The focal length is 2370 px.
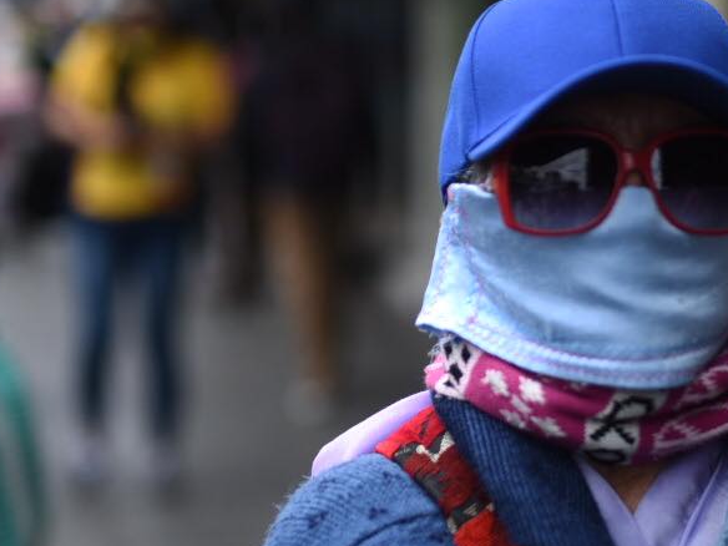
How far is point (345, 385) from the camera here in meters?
12.1

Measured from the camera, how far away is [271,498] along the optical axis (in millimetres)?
9357

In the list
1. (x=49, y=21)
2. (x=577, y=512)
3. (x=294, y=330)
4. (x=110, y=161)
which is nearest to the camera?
(x=577, y=512)

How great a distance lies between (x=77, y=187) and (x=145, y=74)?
84 cm

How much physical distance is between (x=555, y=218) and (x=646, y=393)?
16 cm

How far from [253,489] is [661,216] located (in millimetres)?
7814

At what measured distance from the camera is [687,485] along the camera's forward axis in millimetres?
1974

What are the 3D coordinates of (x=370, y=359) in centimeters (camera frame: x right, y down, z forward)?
(4, 49, 1330)

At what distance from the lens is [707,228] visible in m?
1.94

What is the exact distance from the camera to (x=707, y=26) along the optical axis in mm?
1918

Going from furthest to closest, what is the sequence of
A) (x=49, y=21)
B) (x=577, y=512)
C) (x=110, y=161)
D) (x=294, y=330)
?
1. (x=49, y=21)
2. (x=294, y=330)
3. (x=110, y=161)
4. (x=577, y=512)

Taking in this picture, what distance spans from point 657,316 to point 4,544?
3123 mm

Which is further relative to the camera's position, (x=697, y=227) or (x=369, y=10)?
(x=369, y=10)

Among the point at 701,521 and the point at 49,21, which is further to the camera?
the point at 49,21

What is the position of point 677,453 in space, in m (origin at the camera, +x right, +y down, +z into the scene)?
(0.26, 0.15, 1.95)

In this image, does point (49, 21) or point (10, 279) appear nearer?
point (10, 279)

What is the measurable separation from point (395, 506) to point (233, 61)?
16.3 m

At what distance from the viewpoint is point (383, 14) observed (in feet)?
70.0

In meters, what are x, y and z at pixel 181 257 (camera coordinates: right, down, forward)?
(-0.74, -0.06, 9.80)

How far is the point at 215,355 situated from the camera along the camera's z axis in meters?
14.2

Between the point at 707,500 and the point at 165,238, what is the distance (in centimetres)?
783

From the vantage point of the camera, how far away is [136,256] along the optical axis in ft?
31.8

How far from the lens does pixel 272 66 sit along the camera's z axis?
1188 cm
